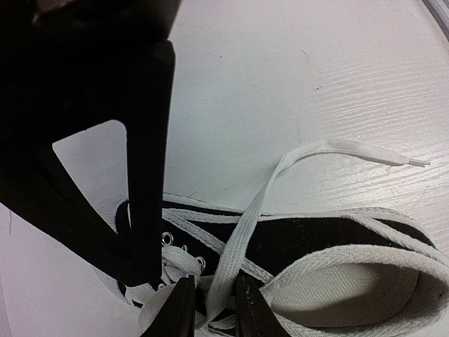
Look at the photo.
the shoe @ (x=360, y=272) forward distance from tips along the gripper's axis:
0.007 m.
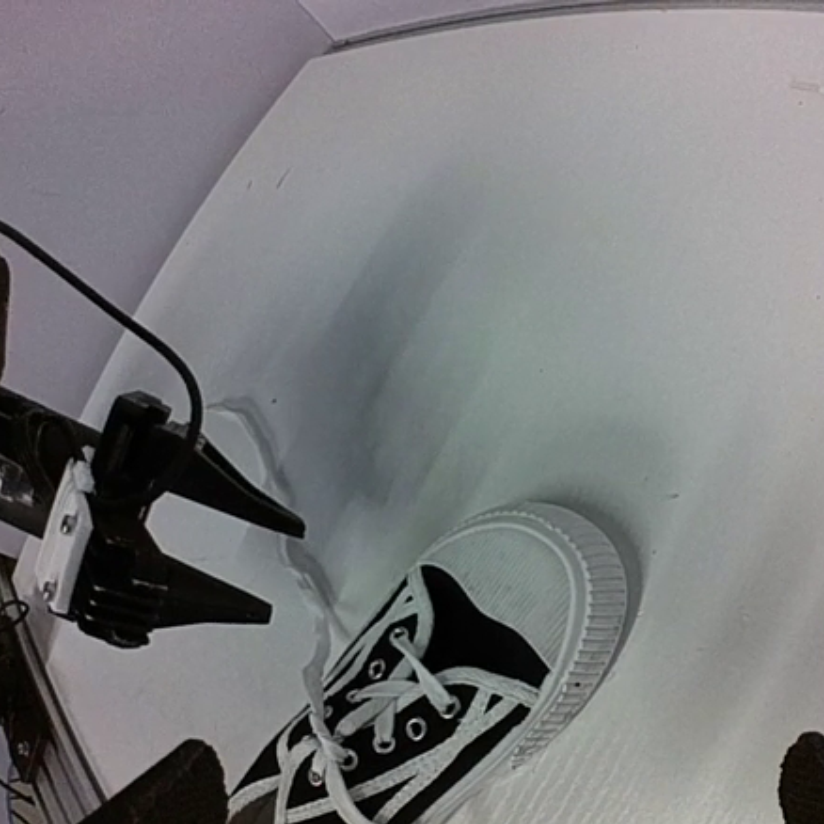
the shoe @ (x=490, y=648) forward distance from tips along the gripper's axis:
0.113 m.
